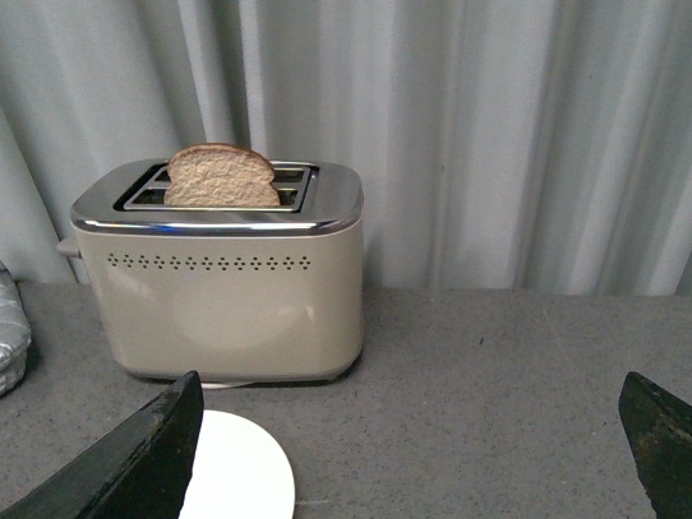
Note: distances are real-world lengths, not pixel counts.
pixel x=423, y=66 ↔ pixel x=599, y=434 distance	41.1 cm
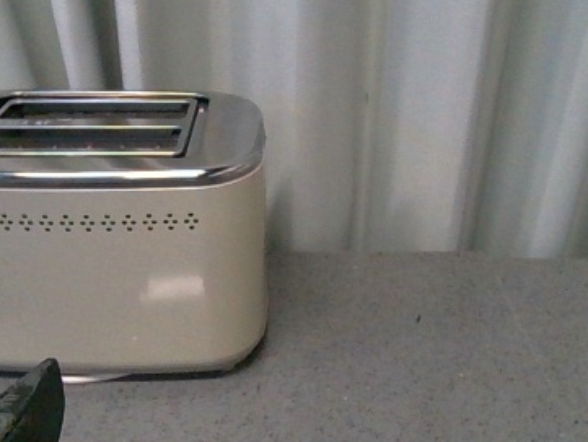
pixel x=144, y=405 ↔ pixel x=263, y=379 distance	9.2 cm
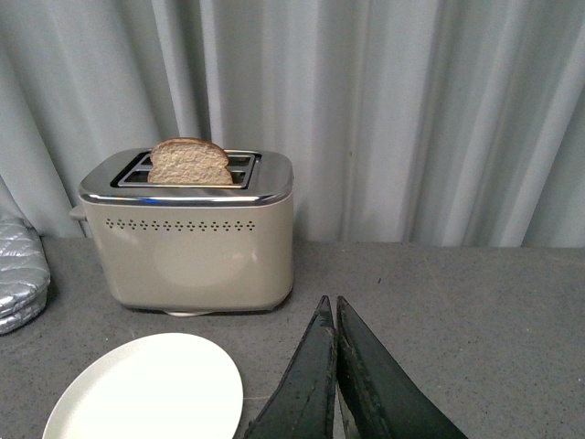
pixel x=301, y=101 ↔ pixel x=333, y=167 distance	12.5 cm
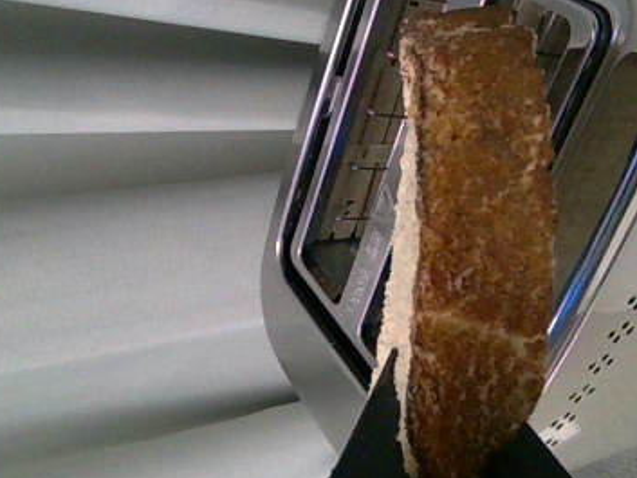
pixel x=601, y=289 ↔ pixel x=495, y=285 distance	13.7 cm
